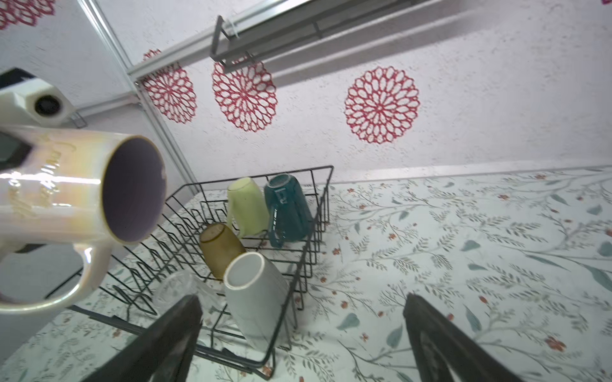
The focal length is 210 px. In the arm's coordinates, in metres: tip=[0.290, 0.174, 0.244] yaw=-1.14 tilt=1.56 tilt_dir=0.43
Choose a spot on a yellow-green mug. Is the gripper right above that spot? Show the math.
Yellow-green mug: pixel (246, 204)
Spot straight below the gripper: below the picture
Gap right in the picture ≈ -0.158 m
Gap up in the picture ≈ 0.327 m
Picture right, in the arm's axes = (cos(yaw), sin(yaw)) = (cos(-1.14), sin(-1.14)) = (0.418, -0.909)
Picture up, in the arm's axes = (-sin(yaw), cos(yaw)) = (0.909, 0.418)
Move = gap right × picture right + gap up × picture up = -0.158 × (0.418, -0.909) + 0.327 × (0.909, 0.418) = (0.231, 0.280) m
New position = tip + move = (0.290, 0.174) + (0.231, 0.280) = (0.521, 0.454) m
Length of the move = √(0.231² + 0.280²) = 0.363 m
Lined up (within 0.02 m)? 0.363 ≥ 0.02, so no
